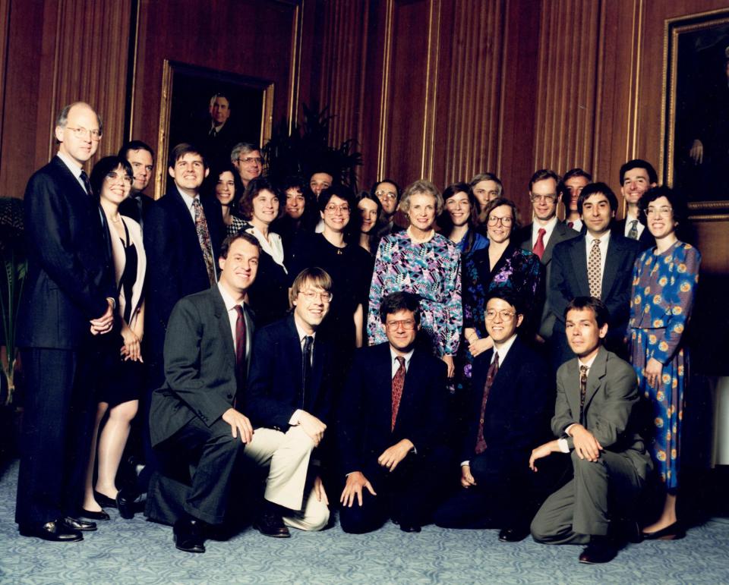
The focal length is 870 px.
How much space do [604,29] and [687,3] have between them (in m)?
0.58

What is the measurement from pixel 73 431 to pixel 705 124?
13.8 feet

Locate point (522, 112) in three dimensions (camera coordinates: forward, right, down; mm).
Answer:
(6562, 1192, -1361)

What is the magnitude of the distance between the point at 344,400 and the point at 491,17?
12.8 feet

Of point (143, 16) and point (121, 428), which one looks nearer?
point (121, 428)

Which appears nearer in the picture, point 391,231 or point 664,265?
point 664,265

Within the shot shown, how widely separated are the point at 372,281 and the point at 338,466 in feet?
3.10

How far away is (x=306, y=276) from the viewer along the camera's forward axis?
152 inches

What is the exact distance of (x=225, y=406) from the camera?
139 inches

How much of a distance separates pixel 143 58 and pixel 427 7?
7.81 ft

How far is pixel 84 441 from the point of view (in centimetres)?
355

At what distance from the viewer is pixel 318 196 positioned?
5059mm

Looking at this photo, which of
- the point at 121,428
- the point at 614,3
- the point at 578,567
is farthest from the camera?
the point at 614,3

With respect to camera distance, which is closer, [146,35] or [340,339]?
[340,339]

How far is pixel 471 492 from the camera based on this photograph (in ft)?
12.9

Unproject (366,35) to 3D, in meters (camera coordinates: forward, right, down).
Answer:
(7.71, 0.02, -2.29)

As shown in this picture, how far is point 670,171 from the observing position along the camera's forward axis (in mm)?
5637

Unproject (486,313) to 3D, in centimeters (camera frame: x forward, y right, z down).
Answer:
(409, 57, 10)

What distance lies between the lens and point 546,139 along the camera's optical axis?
6.30 meters

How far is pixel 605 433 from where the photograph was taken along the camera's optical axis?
3650 millimetres

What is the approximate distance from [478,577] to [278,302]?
1.90m

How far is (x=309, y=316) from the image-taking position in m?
3.83

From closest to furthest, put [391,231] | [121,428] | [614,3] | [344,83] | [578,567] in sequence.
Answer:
[578,567]
[121,428]
[391,231]
[614,3]
[344,83]
